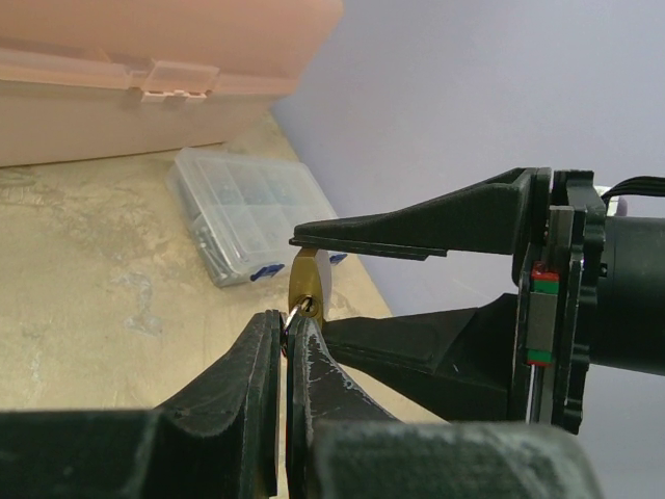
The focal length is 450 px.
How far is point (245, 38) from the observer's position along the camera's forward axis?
372 millimetres

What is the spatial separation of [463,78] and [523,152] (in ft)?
0.406

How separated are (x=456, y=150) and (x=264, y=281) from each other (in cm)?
31.7

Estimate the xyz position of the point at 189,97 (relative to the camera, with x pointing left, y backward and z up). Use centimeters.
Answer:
(11.5, -35.3, 12.2)

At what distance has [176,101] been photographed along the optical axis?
35.5 cm

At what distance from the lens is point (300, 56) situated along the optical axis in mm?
463

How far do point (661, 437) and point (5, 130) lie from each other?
673 millimetres

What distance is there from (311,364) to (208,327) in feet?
0.960

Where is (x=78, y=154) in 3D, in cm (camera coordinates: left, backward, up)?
(20.9, -35.5, 7.8)

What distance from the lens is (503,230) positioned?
0.461 feet

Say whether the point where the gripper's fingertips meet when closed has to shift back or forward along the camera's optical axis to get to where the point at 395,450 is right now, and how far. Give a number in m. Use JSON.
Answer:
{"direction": "back", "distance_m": 0.115}

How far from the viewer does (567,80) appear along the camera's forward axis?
521mm

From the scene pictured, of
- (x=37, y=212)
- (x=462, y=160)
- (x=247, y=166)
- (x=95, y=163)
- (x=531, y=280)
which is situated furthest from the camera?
(x=462, y=160)

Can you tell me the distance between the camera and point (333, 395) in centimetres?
8.1

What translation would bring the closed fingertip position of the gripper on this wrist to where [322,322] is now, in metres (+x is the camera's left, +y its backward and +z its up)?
(-0.011, -0.014, -0.001)

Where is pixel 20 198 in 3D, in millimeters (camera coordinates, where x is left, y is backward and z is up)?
(228, -312, 37)

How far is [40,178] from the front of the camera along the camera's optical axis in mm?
333

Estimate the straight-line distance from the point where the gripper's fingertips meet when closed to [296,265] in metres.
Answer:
0.024

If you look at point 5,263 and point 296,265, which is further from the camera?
point 5,263

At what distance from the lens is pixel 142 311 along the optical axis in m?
0.334

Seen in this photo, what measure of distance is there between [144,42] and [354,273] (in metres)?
0.384

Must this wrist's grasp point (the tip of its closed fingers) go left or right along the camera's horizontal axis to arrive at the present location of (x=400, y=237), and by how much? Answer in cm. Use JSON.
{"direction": "right", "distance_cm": 3.8}

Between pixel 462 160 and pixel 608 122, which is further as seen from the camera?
pixel 462 160

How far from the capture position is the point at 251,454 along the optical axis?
0.068 meters

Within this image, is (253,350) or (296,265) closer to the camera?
(253,350)

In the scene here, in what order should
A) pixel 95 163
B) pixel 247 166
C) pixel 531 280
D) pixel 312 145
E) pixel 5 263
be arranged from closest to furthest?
1. pixel 531 280
2. pixel 5 263
3. pixel 95 163
4. pixel 247 166
5. pixel 312 145

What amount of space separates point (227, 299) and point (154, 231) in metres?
0.089
